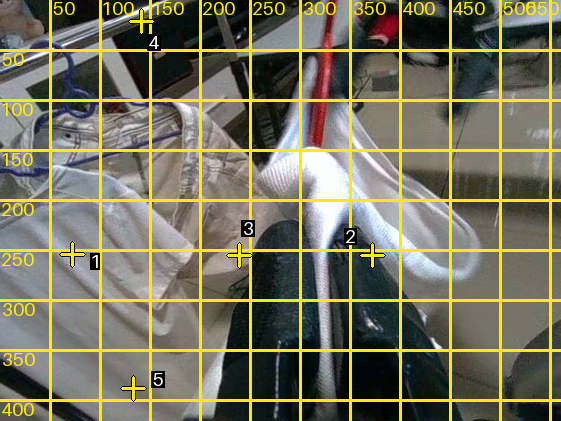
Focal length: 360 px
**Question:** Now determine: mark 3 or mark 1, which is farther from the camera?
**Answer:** mark 3

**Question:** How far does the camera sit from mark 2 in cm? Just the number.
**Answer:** 7.5

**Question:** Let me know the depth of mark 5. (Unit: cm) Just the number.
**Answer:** 63.4

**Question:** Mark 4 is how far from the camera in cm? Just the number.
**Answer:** 61.7

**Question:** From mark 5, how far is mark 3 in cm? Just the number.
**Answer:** 31.3

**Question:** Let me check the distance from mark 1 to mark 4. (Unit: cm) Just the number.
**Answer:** 42.1

